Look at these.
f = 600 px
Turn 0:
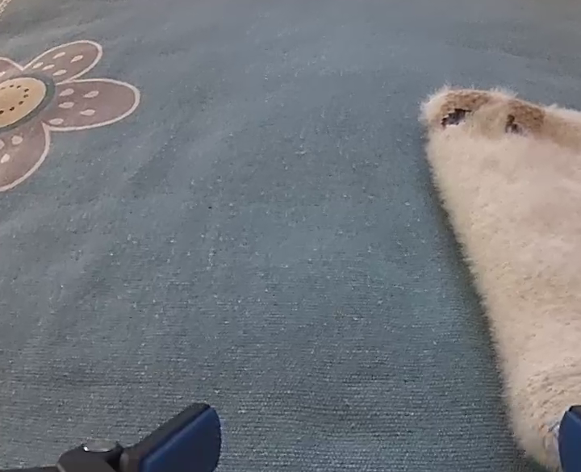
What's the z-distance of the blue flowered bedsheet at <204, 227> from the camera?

~25 centimetres

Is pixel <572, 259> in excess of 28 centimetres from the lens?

nope

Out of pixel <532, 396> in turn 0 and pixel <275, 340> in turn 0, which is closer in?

pixel <532, 396> in turn 0

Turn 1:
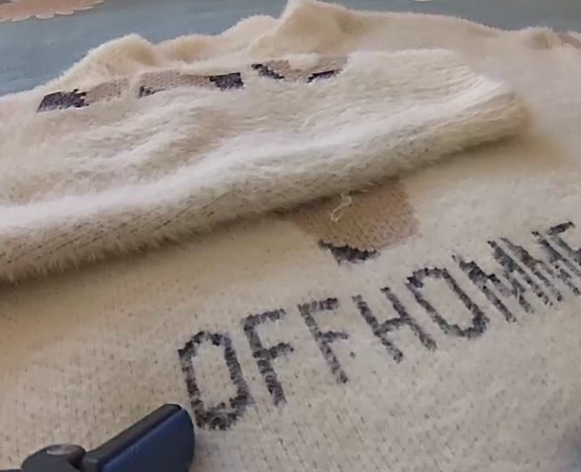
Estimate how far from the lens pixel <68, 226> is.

~19 centimetres

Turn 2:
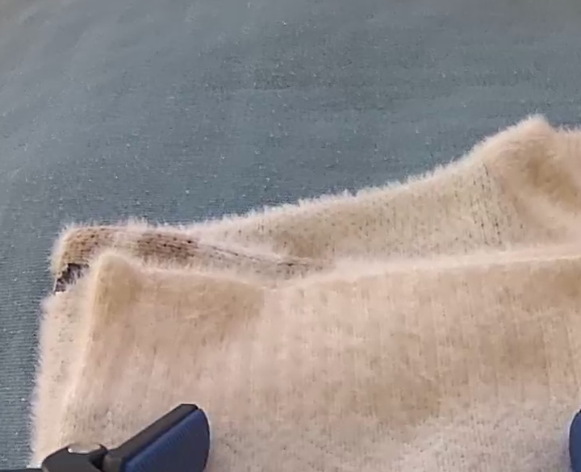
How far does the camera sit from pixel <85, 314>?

~17 centimetres

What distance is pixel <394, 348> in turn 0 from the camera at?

~20 centimetres

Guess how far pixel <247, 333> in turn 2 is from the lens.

~18 centimetres

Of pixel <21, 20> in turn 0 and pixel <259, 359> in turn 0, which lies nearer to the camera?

pixel <259, 359> in turn 0

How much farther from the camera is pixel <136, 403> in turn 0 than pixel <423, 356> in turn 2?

3 centimetres

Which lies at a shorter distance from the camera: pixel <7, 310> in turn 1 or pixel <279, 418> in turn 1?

pixel <279, 418> in turn 1

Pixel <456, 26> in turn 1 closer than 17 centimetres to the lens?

nope

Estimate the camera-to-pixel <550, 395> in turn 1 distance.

~15 centimetres

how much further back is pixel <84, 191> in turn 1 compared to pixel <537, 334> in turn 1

~6 centimetres

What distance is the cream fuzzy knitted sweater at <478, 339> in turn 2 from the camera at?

~16 centimetres

